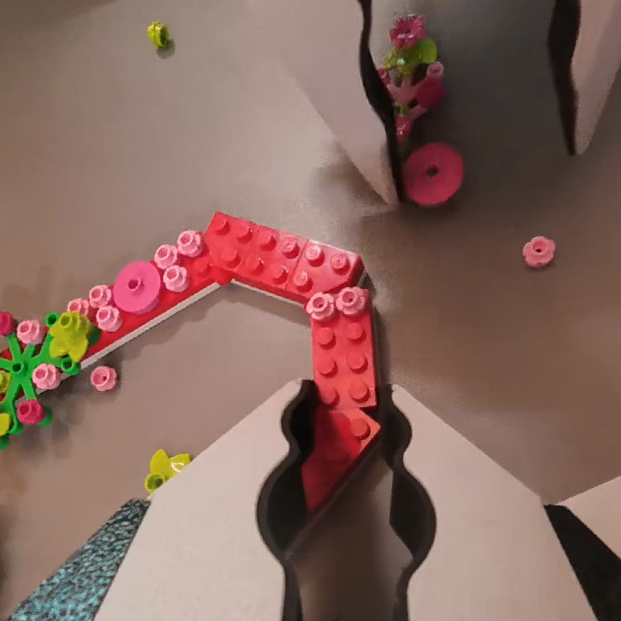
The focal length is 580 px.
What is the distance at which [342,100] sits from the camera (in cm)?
14.4

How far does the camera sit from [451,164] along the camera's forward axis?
0.17 m

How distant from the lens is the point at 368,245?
175 millimetres

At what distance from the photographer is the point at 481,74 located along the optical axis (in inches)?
7.32

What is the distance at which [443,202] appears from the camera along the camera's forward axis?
0.562 feet

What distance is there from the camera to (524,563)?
7.6cm

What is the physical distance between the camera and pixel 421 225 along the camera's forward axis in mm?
172

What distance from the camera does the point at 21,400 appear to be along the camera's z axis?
7.10 inches

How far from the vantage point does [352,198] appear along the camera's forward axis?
18.3 centimetres
